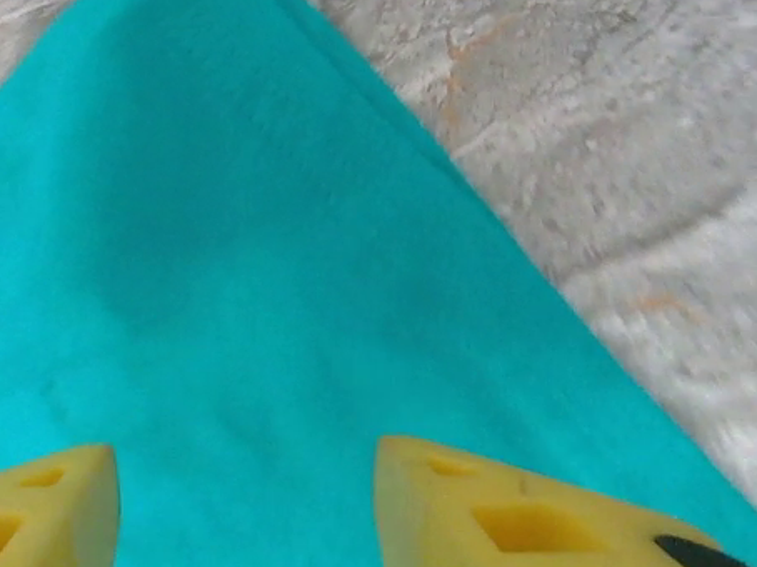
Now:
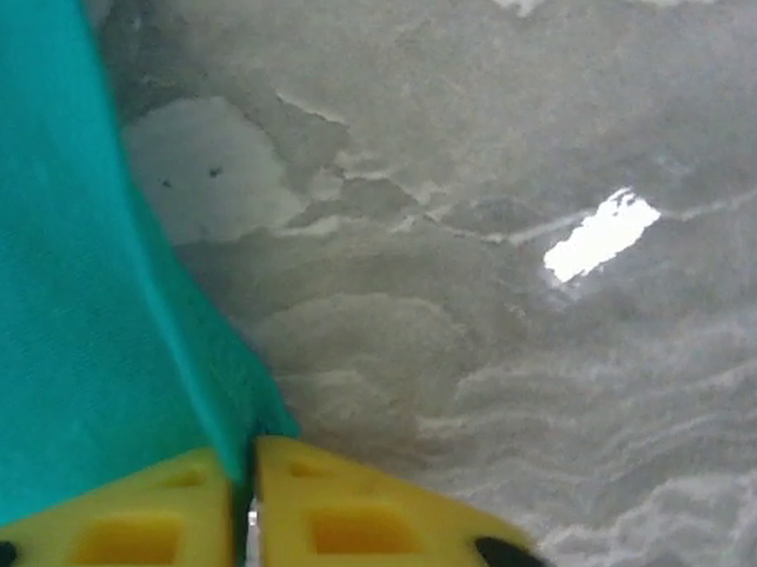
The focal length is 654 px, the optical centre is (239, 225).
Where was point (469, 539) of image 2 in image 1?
on the gripper
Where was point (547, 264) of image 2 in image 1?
out of view
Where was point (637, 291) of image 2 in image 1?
out of view
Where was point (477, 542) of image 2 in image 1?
on the gripper
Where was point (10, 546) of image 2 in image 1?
on the gripper
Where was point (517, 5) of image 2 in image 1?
out of view
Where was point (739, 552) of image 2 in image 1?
out of view
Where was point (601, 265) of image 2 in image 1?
out of view
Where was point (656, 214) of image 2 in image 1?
out of view
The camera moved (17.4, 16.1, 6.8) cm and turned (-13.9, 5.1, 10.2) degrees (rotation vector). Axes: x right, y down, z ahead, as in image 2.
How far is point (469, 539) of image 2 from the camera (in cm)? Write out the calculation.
Same point in image 1: it moves with the camera, so can't triangulate
Depth: about 6.3 cm
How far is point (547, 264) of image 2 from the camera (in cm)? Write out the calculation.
Same point in image 1: out of view, so can't triangulate
Depth: about 8.3 cm
